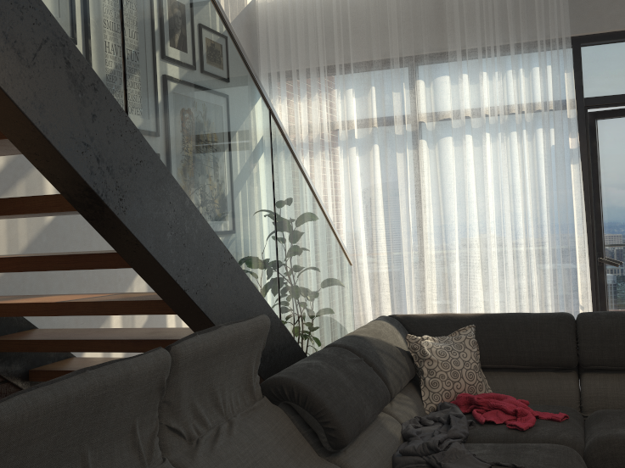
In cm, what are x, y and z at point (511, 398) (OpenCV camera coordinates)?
(86, 71, 325)

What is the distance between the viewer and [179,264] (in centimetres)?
226

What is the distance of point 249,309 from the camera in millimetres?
2717

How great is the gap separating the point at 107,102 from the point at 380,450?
1560mm

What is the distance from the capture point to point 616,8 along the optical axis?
200 inches

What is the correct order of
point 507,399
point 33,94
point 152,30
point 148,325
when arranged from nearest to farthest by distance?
point 33,94, point 152,30, point 507,399, point 148,325

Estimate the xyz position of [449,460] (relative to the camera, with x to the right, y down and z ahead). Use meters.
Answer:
(0.47, 0.78, 2.61)

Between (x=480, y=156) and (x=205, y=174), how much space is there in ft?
10.2

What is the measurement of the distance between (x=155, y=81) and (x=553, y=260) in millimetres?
3609

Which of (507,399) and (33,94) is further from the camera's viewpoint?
(507,399)

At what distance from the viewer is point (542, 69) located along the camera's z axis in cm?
510

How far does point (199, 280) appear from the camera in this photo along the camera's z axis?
2.38 m

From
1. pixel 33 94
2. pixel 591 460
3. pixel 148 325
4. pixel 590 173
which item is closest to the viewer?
pixel 33 94

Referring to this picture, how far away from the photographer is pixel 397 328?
3771mm

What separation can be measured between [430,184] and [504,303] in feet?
3.24

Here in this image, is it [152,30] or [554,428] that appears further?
[554,428]

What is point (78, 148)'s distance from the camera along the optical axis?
6.00 ft

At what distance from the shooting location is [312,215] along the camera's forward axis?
354 cm

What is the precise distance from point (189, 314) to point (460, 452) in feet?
3.47

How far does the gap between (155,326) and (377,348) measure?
5.25 feet

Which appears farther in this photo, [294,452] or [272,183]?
[272,183]

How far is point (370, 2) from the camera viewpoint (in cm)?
547

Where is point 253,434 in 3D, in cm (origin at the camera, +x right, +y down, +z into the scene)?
(-17, 60, 226)
